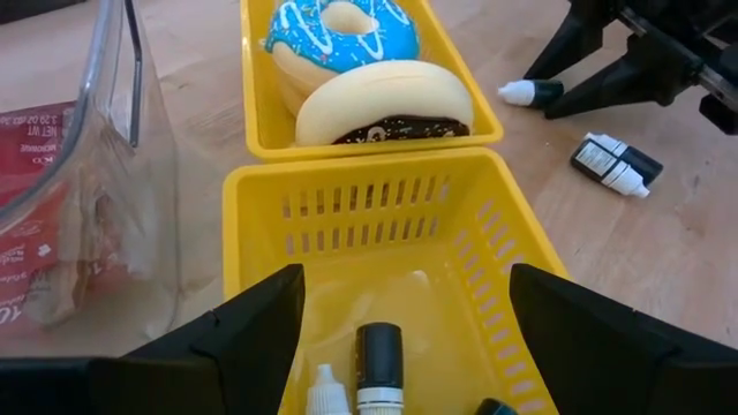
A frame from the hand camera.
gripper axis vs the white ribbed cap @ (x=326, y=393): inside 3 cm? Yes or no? no
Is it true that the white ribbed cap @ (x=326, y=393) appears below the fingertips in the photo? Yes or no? Yes.
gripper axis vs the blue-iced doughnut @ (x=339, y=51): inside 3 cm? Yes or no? no
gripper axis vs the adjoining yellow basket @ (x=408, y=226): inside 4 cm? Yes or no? yes
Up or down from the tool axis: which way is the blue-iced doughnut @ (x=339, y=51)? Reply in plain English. Move the gripper up.
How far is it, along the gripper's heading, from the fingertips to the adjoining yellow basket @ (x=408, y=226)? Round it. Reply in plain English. Approx. 7 cm.
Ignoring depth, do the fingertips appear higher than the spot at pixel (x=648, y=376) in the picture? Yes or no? Yes.
